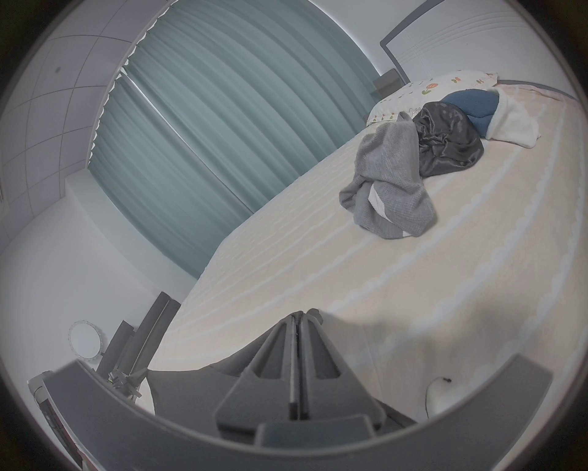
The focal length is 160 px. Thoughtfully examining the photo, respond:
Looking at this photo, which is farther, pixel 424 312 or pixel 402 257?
pixel 402 257

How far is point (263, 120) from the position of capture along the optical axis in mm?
1128

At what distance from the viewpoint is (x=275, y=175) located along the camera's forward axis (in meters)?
1.373

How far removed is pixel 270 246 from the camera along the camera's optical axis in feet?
1.701

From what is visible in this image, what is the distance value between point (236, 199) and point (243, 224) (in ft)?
1.271

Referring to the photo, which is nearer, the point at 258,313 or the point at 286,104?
the point at 258,313

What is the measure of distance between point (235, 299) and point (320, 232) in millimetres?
296

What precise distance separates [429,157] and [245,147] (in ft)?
4.540

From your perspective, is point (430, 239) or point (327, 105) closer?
point (430, 239)

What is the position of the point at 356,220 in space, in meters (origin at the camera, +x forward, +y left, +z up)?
(0.259, -0.108, 0.025)

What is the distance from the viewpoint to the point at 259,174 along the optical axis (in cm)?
137.6

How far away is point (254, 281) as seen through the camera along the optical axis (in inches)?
16.25

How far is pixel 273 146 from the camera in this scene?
1.243 meters

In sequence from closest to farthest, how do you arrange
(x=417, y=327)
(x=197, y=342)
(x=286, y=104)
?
(x=417, y=327), (x=197, y=342), (x=286, y=104)

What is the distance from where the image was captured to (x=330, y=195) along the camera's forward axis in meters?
0.485

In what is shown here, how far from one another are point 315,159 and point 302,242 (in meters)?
1.135

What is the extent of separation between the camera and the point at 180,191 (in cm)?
148.9

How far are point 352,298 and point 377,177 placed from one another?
18.5 centimetres

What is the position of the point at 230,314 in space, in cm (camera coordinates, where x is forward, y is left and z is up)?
(37.1, 16.3, -20.6)

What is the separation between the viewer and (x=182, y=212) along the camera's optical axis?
1.629 m

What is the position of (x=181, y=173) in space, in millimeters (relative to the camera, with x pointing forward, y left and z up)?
(1378, 1165, 647)

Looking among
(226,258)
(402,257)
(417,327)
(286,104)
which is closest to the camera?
(417,327)

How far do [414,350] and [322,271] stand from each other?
0.185 m
